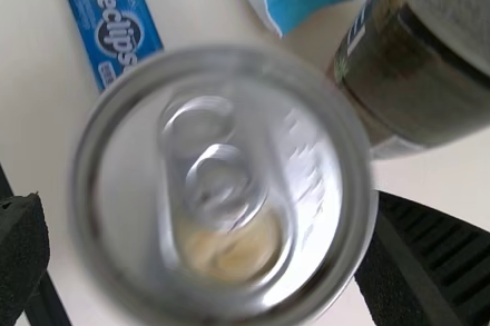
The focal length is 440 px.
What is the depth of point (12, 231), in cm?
9.6
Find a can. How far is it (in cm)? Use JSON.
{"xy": [223, 195], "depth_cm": 9.5}
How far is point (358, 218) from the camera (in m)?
0.099
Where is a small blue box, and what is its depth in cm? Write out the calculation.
Location: (117, 27)
Opposite edges: (83, 39), (150, 15)
Size in pixels = sqrt((150 - 83)^2 + (39 - 15)^2) = 71 px
True size: about 3.7 cm
Depth = focal length * true size / size in pixels = 440 * 3.7 / 71 = 22.9 cm
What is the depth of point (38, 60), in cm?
23.9
